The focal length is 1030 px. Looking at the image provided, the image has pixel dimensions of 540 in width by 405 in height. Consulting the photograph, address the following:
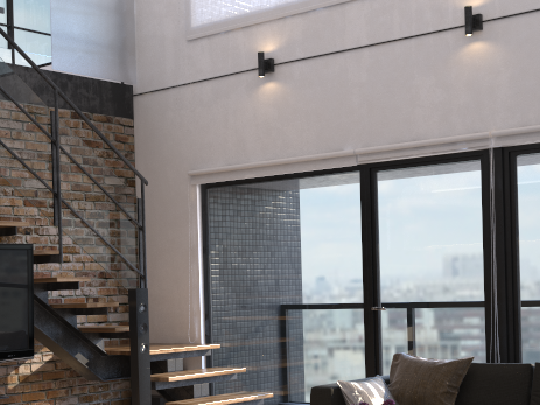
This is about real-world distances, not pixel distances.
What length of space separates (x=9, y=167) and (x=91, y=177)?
682mm

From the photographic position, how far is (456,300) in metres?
7.06

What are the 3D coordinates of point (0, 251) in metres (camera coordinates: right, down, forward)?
(-1.72, 0.31, 6.53)

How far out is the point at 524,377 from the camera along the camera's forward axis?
6136 millimetres

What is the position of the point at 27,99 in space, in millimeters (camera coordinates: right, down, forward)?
(-1592, -671, 6804)

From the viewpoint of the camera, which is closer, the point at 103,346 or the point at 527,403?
the point at 527,403

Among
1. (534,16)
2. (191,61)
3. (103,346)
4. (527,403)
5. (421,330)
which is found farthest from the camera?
(191,61)

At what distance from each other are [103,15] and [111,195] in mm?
2013

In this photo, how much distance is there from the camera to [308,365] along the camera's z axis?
7760mm

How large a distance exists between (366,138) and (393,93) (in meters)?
0.36

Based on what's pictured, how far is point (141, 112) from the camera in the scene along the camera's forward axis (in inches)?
350

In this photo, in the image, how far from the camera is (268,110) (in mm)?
8025

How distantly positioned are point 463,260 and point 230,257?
2.05 metres

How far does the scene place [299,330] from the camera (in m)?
7.83

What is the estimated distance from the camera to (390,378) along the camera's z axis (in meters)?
6.56

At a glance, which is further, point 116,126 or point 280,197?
point 116,126

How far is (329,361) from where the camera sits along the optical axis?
7.65 meters

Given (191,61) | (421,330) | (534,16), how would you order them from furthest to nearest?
(191,61) > (421,330) > (534,16)

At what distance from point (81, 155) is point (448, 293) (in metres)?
2.69

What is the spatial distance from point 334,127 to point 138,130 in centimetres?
202

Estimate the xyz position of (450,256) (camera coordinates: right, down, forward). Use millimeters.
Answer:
(1227, 369, 7100)

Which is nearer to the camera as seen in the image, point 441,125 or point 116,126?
point 441,125

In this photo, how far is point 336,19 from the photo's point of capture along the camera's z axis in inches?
302
